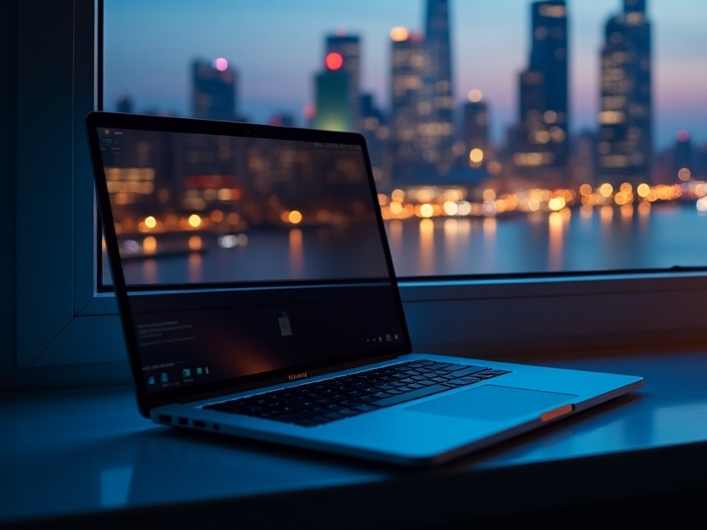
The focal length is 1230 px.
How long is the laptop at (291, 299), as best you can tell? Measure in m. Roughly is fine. Approx. 0.38 metres.
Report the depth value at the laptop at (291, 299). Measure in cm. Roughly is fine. Approx. 95 centimetres.
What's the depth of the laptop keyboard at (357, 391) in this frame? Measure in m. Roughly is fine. Approx. 0.86 metres.
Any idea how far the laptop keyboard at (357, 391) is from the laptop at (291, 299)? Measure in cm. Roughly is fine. Approx. 12 centimetres.
